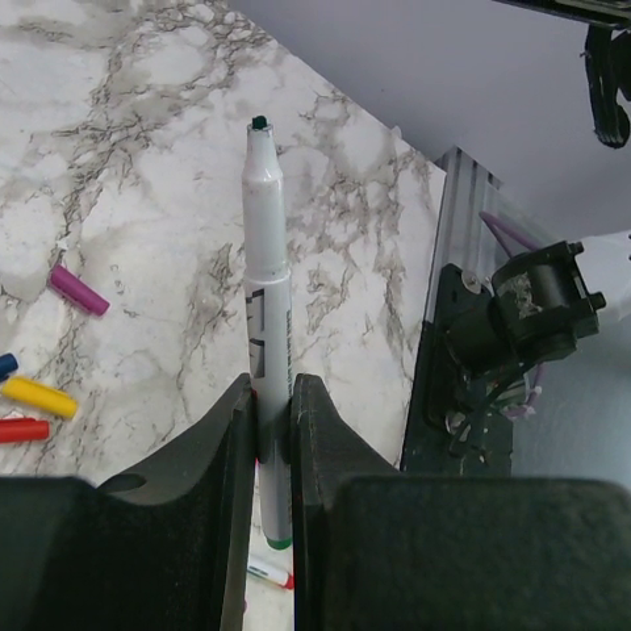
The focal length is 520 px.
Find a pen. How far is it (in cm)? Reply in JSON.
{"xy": [266, 275], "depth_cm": 10.4}
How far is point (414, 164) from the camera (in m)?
0.631
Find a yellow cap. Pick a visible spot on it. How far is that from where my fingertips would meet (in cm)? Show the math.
Where the fingertips would meet: at (277, 386), depth ≈ 14.9 cm
Yellow cap: at (21, 388), depth ≈ 29.5 cm
Ahead = object depth − fingertip depth = 29.5 − 14.9 = 14.6 cm
Right of the fingertips ≈ -15.4 cm
Down from the fingertips ≈ 2.0 cm
Total distance = √(ahead² + right² + down²) = √(14.6² + (-15.4)² + 2.0²) = 21.3 cm
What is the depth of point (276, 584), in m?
0.335
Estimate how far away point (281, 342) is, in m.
0.112
